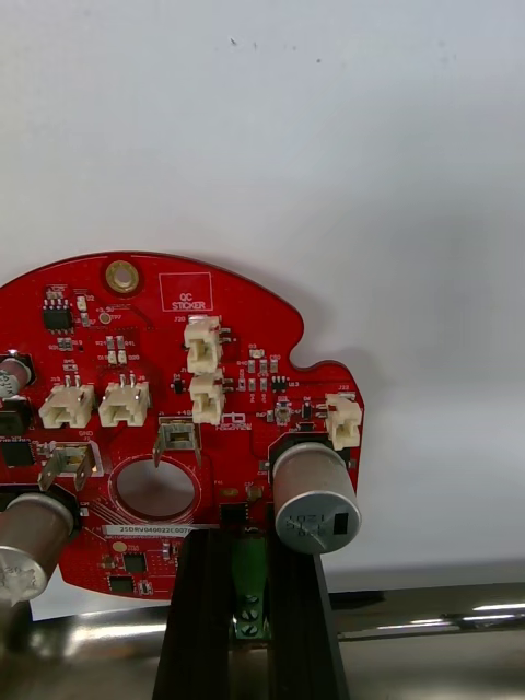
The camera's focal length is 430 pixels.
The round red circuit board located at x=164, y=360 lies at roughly 0.088 m from the camera.
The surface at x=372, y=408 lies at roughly 0.106 m from the camera.
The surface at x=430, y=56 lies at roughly 0.078 m from the camera.
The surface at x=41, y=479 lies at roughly 0.092 m from the camera.
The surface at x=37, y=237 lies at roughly 0.088 m from the camera.
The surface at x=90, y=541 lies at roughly 0.105 m from the camera.
